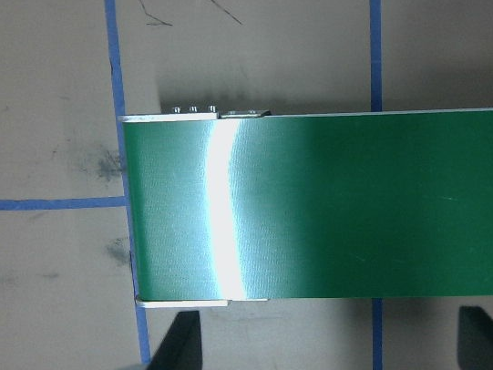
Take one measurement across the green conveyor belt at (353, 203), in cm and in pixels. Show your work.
Actual size: about 14.8 cm
Endpoints: (352, 116), (356, 296)
Size in pixels = sqrt((356 - 352)^2 + (296 - 116)^2) = 180 px
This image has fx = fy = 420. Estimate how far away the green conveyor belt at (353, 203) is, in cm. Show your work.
Distance from the camera = focal length * actual size / size in pixels = 420 * 14.8 / 180 = 34.5 cm
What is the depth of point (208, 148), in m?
0.34
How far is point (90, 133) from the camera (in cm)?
41.0
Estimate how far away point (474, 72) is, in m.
0.39
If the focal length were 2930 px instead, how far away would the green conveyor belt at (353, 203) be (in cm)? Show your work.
Distance from the camera = focal length * actual size / size in pixels = 2930 * 14.8 / 180 = 240.9 cm
